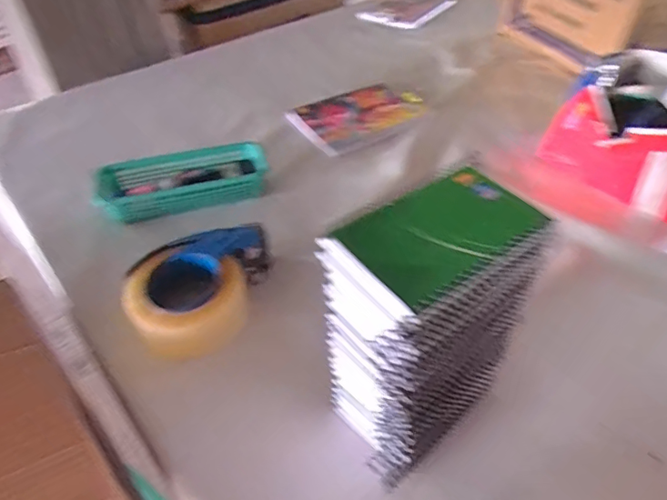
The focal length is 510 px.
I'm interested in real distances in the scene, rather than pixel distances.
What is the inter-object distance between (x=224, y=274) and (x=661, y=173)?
533 millimetres

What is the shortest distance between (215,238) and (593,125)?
18.92 inches

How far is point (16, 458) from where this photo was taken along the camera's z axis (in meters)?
0.394

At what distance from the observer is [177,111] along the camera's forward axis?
112.8 centimetres

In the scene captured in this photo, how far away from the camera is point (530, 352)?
1.595ft

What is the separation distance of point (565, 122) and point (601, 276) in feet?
0.745

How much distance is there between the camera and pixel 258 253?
22.92 inches

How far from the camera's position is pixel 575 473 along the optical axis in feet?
1.447

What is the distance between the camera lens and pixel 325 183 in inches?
28.89

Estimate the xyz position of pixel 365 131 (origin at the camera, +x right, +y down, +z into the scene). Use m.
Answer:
(0.050, -0.187, 0.810)

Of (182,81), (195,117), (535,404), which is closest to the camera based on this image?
(535,404)

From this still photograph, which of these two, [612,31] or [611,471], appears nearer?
[611,471]

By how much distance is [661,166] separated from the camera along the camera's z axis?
620mm

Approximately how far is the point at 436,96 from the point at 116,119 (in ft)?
1.992

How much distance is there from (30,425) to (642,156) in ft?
2.277

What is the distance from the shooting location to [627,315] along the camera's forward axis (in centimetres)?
54.8

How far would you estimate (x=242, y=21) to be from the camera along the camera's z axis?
3.866 feet

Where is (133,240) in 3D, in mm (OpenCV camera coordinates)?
(-254, -12, 651)

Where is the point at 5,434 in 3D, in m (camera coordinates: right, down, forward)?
(-0.262, 0.147, 0.410)

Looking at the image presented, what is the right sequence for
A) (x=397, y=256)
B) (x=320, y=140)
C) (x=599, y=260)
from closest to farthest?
(x=397, y=256)
(x=599, y=260)
(x=320, y=140)

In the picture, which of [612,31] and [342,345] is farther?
[612,31]

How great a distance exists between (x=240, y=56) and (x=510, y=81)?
50.0 cm
